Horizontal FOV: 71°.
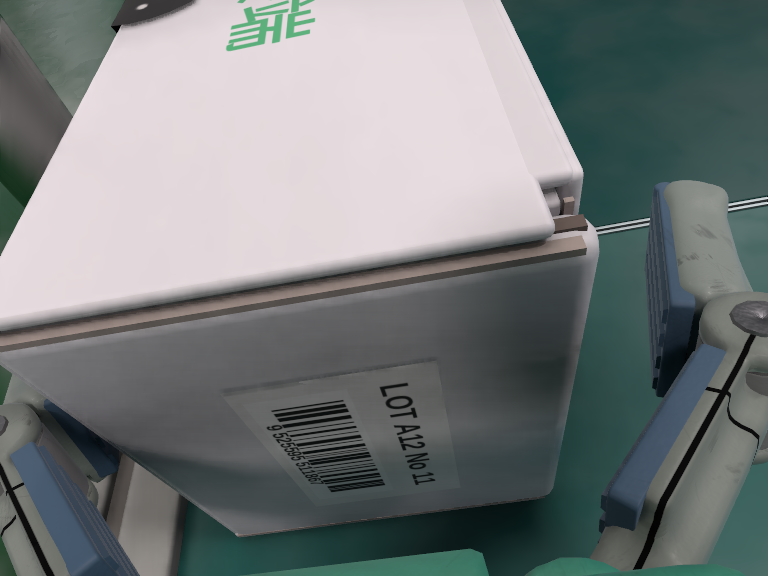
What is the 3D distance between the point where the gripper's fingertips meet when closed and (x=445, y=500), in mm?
58

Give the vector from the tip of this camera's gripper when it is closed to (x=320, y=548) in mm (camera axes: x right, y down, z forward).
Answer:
(-12, 70, 12)

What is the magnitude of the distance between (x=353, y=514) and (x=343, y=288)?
8.7cm

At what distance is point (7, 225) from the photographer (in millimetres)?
253

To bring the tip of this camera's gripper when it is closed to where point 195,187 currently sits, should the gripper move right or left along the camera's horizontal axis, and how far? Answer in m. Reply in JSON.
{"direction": "left", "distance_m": 0.023}

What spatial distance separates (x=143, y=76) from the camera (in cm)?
10.6

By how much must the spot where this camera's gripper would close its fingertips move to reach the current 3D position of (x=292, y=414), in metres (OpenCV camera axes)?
(-0.011, 0.024, -0.036)

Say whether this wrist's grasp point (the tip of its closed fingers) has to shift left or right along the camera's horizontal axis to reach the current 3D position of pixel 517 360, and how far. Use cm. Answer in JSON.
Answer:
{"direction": "right", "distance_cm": 2.5}

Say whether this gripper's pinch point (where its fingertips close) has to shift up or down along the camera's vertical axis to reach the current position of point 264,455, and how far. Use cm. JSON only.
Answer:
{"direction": "down", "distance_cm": 3.5}

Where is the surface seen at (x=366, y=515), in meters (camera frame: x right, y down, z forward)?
(-0.004, 0.057, 0.135)

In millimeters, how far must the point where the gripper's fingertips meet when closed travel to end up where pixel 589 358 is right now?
76

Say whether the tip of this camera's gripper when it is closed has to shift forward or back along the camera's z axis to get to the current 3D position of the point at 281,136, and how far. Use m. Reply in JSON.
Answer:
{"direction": "back", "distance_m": 0.043}

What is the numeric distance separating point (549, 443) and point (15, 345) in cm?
9.3

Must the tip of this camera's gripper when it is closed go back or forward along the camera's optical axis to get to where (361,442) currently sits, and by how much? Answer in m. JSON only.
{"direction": "back", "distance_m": 0.025}

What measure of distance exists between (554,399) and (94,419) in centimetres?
7.7

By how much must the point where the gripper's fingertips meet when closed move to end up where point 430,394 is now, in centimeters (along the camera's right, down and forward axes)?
(1.2, 2.1, -3.8)

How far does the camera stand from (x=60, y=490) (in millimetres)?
77

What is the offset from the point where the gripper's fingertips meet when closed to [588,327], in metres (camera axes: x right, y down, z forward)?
(0.067, 0.015, 0.039)

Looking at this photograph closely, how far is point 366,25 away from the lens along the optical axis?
0.103 metres

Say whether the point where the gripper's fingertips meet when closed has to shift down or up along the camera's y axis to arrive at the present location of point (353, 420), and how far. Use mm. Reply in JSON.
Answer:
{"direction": "down", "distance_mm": 26}
